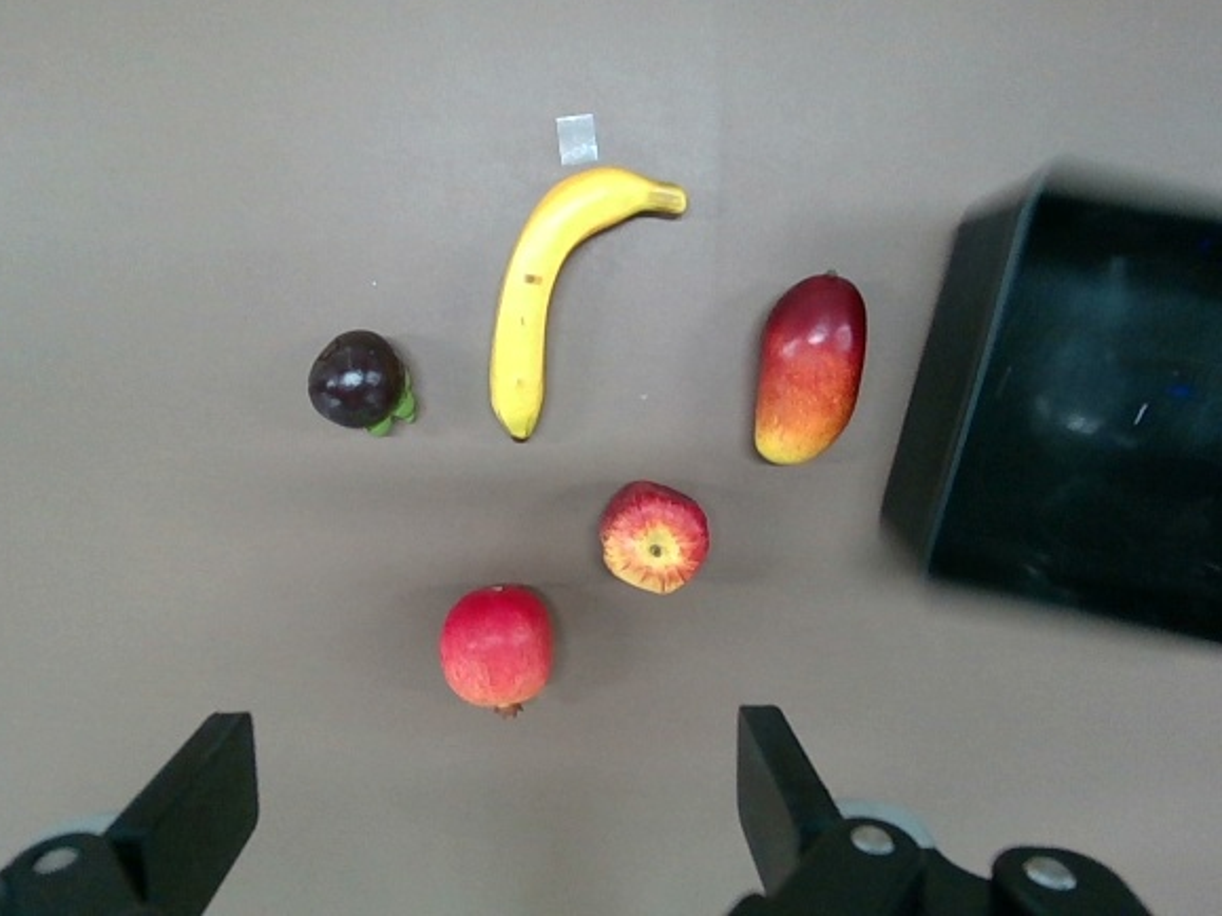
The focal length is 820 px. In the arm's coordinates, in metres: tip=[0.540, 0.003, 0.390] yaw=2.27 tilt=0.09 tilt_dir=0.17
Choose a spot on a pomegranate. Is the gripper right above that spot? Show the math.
Pomegranate: pixel (497, 630)
Where the gripper would land: (565, 412)
Gap right in the image ≈ -0.044 m
Gap up in the image ≈ -0.130 m
Image right, in the arm's axes = (cos(yaw), sin(yaw)) = (cos(2.27), sin(2.27)) = (-0.644, 0.765)
Image up, in the arm's axes = (-sin(yaw), cos(yaw)) = (-0.765, -0.644)
Move = gap right × image right + gap up × image up = -0.044 × (-0.644, 0.765) + (-0.130) × (-0.765, -0.644) = (0.128, 0.050) m
New position = tip + move = (0.540, 0.003) + (0.128, 0.050) = (0.668, 0.053) m
Length of the move = √(0.128² + 0.050²) = 0.137 m
Lined up (within 0.02 m)? 0.137 ≥ 0.02, so no
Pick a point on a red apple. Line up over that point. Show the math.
Red apple: pixel (653, 526)
Where the gripper would land: (565, 412)
Gap right in the image ≈ 0.055 m
Gap up in the image ≈ -0.062 m
Image right, in the arm's axes = (cos(yaw), sin(yaw)) = (cos(2.27), sin(2.27)) = (-0.644, 0.765)
Image up, in the arm's axes = (-sin(yaw), cos(yaw)) = (-0.765, -0.644)
Move = gap right × image right + gap up × image up = 0.055 × (-0.644, 0.765) + (-0.062) × (-0.765, -0.644) = (0.012, 0.082) m
New position = tip + move = (0.540, 0.003) + (0.012, 0.082) = (0.552, 0.085) m
Length of the move = √(0.012² + 0.082²) = 0.083 m
Already lined up (within 0.02 m)? 0.083 ≥ 0.02, so no
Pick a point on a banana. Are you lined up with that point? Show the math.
Banana: pixel (600, 197)
Where the gripper would land: (565, 412)
Gap right in the image ≈ 0.025 m
Gap up in the image ≈ 0.138 m
Image right, in the arm's axes = (cos(yaw), sin(yaw)) = (cos(2.27), sin(2.27)) = (-0.644, 0.765)
Image up, in the arm's axes = (-sin(yaw), cos(yaw)) = (-0.765, -0.644)
Move = gap right × image right + gap up × image up = 0.025 × (-0.644, 0.765) + 0.138 × (-0.765, -0.644) = (-0.122, -0.070) m
New position = tip + move = (0.540, 0.003) + (-0.122, -0.070) = (0.418, -0.067) m
Length of the move = √((-0.122)² + (-0.070)²) = 0.141 m
Lined up (within 0.02 m)? 0.141 ≥ 0.02, so no
